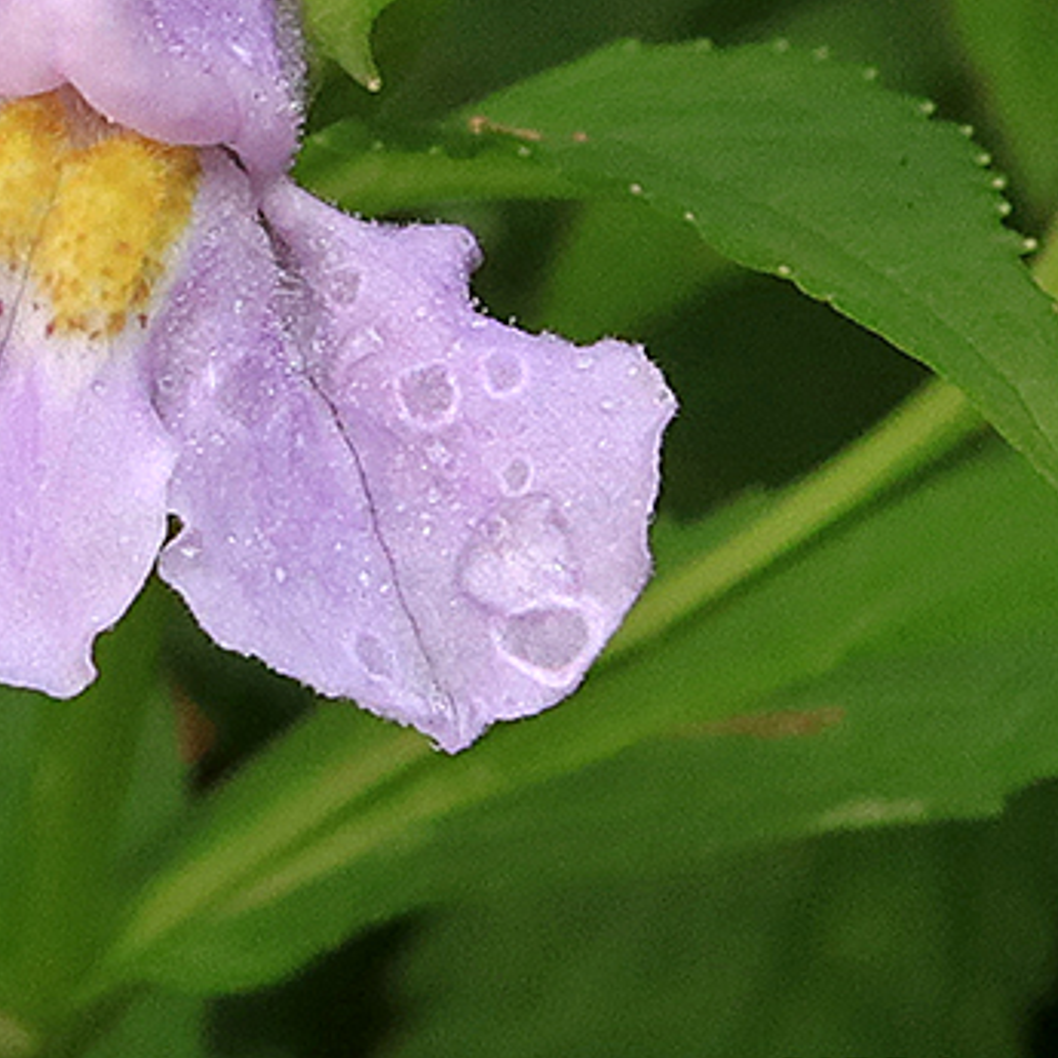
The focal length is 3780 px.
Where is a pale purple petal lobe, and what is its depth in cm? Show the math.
Position in the image: (400, 470)
Opposite edges: (197, 225), (584, 673)
Apparent size = √((584 − 197)² + (673 − 225)²) = 592 px
Real size ≈ 1.1 cm
Distance from the camera = focal length × real size / apparent size = 3780 × 1.1 / 592 = 7.0 cm
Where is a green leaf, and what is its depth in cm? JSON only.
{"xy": [829, 216], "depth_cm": 7.2}
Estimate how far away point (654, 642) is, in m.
0.09
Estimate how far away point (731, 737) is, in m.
0.09
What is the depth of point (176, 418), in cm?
7.4
